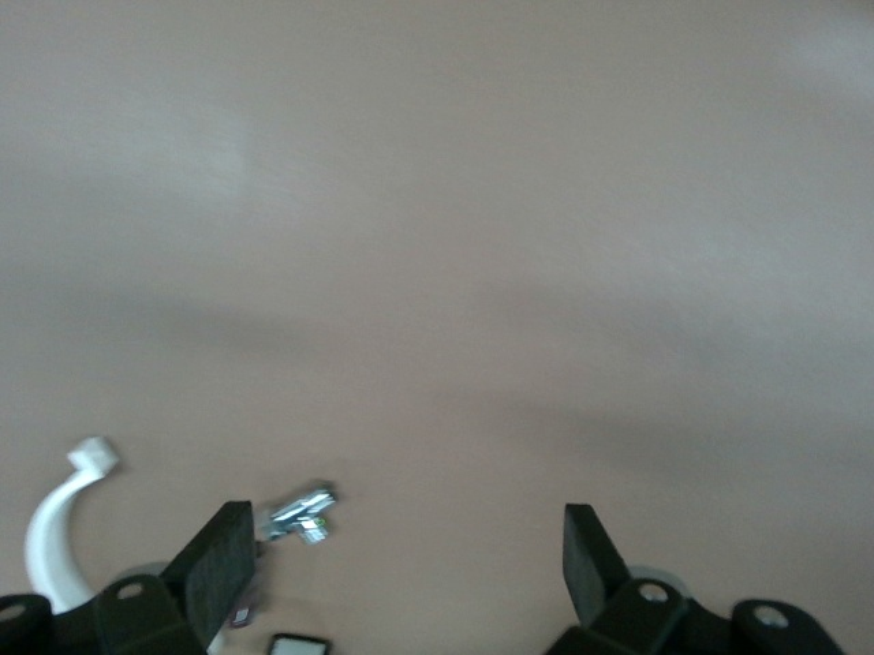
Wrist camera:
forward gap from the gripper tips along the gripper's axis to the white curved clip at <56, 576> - 0.238 m
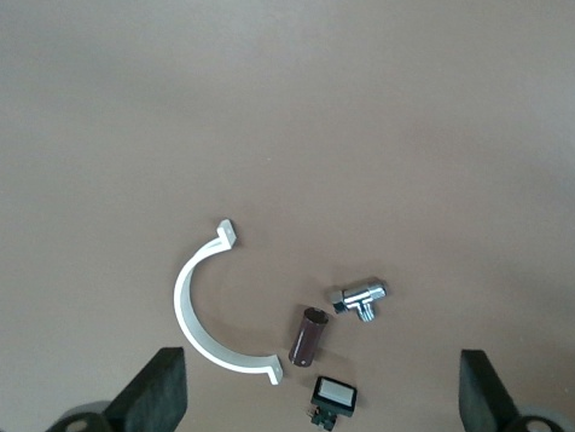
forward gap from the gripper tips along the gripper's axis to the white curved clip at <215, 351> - 0.370 m
